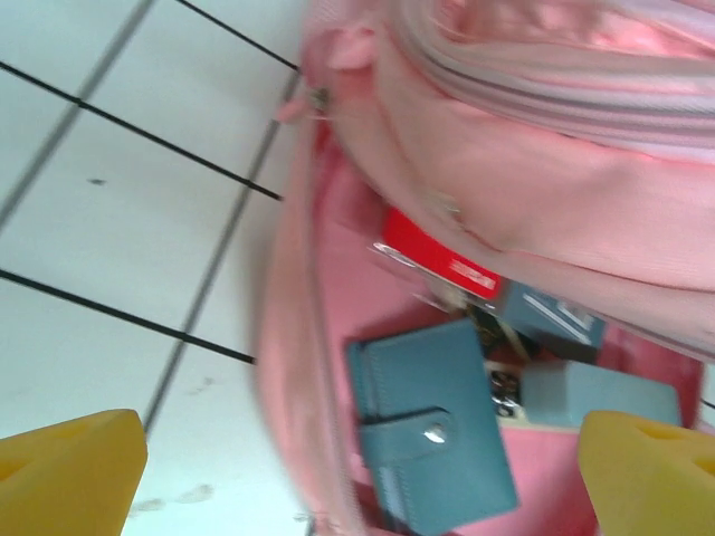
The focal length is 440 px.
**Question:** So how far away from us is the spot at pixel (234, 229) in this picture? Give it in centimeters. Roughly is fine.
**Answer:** About 26 centimeters.

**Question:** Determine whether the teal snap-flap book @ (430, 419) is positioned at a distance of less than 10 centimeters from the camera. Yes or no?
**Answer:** No.

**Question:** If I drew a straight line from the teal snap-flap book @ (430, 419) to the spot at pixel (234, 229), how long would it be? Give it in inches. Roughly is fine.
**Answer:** About 6 inches.

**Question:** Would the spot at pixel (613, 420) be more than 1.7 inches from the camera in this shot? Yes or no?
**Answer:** Yes.

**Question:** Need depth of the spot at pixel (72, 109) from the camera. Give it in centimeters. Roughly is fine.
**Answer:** About 24 centimeters.

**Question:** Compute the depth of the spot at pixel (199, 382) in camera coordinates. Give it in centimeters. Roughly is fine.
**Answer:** About 23 centimeters.

